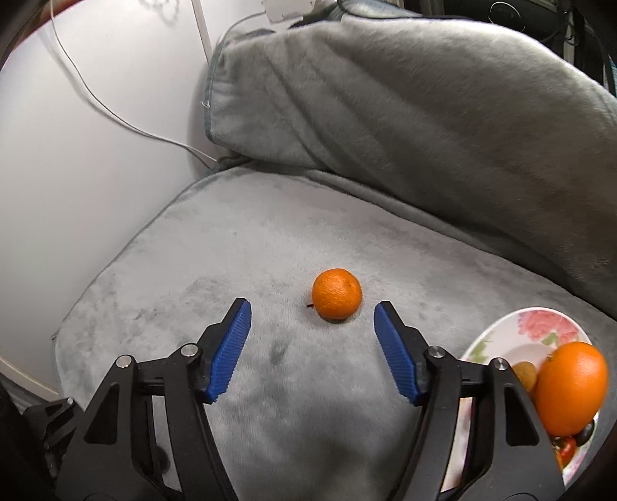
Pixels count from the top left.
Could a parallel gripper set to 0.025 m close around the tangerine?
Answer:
No.
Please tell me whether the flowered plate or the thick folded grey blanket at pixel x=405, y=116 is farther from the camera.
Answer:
thick folded grey blanket
